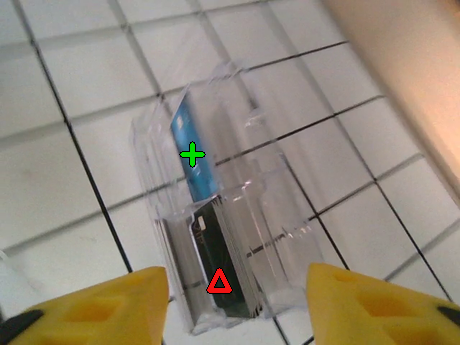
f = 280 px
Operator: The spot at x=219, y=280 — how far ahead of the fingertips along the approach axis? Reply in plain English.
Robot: The spot at x=219, y=280 lies ahead of the gripper tips, along the gripper axis, by 3.6 inches.
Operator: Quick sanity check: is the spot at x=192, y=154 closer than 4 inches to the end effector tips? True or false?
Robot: false
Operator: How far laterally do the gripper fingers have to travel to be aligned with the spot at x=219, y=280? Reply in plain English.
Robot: The lateral shift required before the jaws line up with the spot at x=219, y=280 is 0.4 inches to the left.
